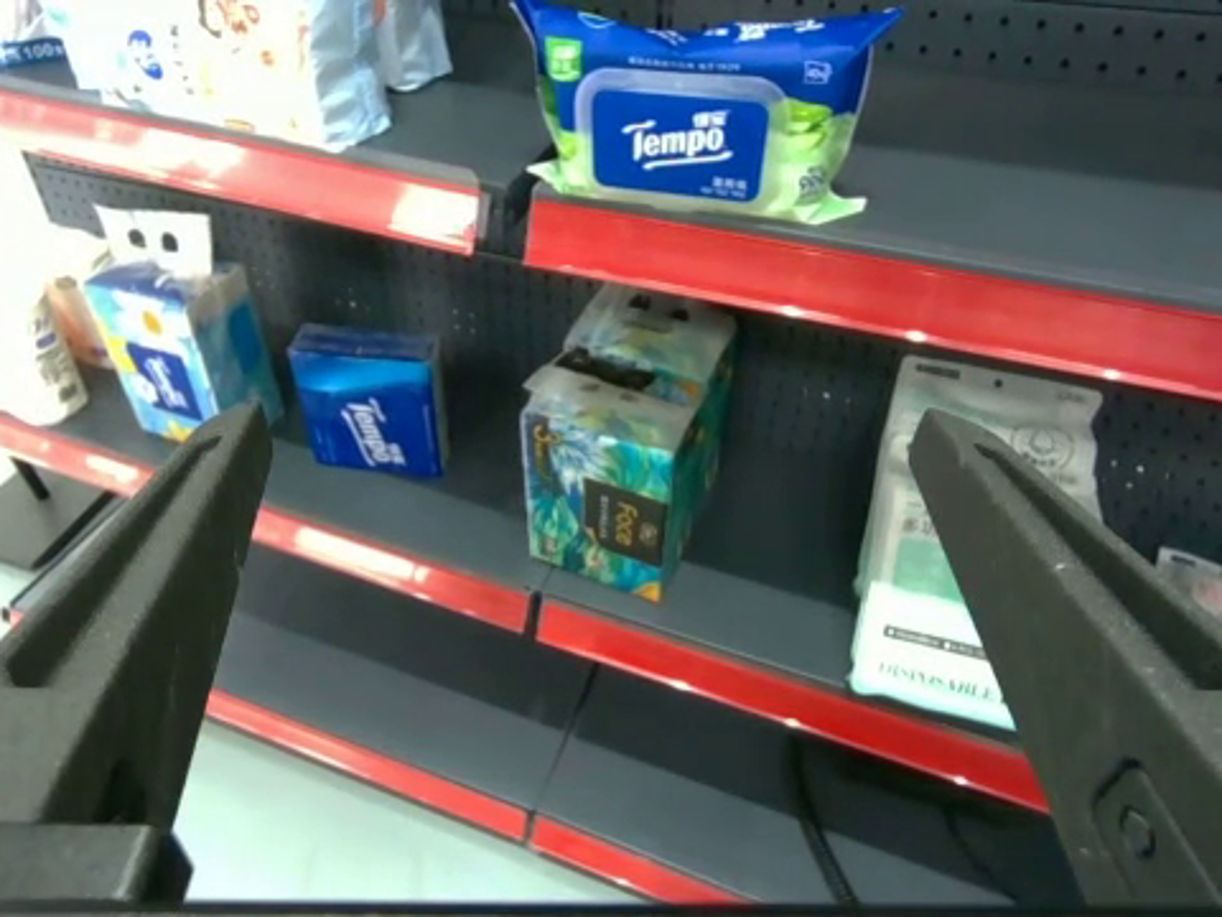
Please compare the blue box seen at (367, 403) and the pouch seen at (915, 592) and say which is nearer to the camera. Comparing the blue box seen at (367, 403) with the pouch seen at (915, 592), the nearer to the camera is the pouch.
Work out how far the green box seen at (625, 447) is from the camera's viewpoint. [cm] Relative to the camera, the green box seen at (625, 447) sits at a depth of 64.7 cm.
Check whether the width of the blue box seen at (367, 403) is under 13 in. yes
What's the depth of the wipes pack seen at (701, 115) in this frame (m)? In this image, the depth of the wipes pack seen at (701, 115) is roughly 0.436 m.
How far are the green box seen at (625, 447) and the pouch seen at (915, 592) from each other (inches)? The straight-line distance between the green box seen at (625, 447) and the pouch seen at (915, 592) is 10.7 in.
